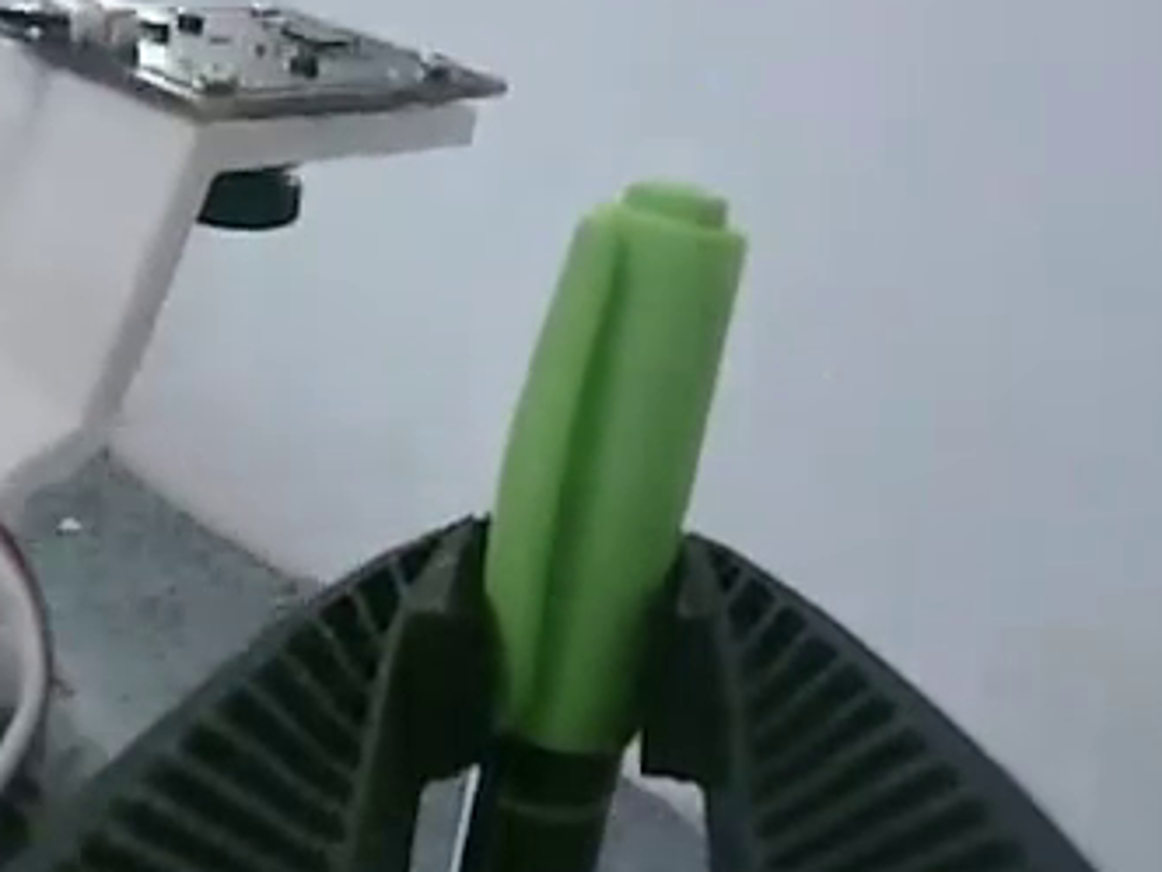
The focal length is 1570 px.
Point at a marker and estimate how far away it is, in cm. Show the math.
Position in the image: (614, 414)
Opposite edges: (494, 630), (641, 663)
Size in the image = sqrt((641 - 494)^2 + (663 - 630)^2) = 151 px
Actual size ≈ 1.2 cm
Depth = focal length * actual size / size in the image = 1570 * 1.2 / 151 = 12.5 cm
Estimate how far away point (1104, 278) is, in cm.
41.0
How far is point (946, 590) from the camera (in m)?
0.445
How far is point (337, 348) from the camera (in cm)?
55.5
